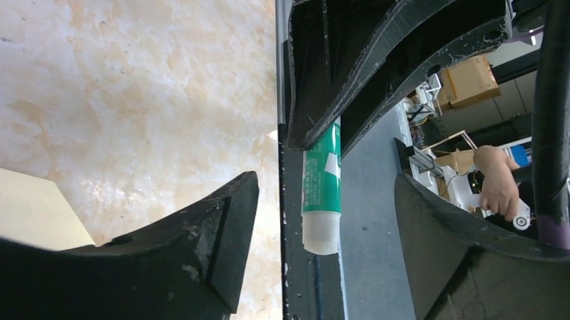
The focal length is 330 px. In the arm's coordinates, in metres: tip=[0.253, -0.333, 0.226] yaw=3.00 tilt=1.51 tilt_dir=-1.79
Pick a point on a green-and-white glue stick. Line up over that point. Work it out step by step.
Green-and-white glue stick: pixel (321, 159)
Spot straight below the gripper: (304, 189)
Offset right in the image ≈ 0.004 m
Offset up in the image ≈ 0.016 m
Image right, in the arm's axes = (cos(yaw), sin(yaw)) = (cos(3.00), sin(3.00)) = (-0.990, 0.141)
Image up, in the arm's axes = (-sin(yaw), cos(yaw)) = (-0.141, -0.990)
Move = offset right × image right + offset up × image up = 0.004 × (-0.990, 0.141) + 0.016 × (-0.141, -0.990) = (-0.006, -0.015) m
New position = tip + move = (0.253, -0.333) + (-0.006, -0.015) = (0.247, -0.348) m
Distance to move = √((-0.006)² + (-0.015)²) = 0.016 m
Lined up already (within 0.02 m)? 0.016 < 0.02, so yes
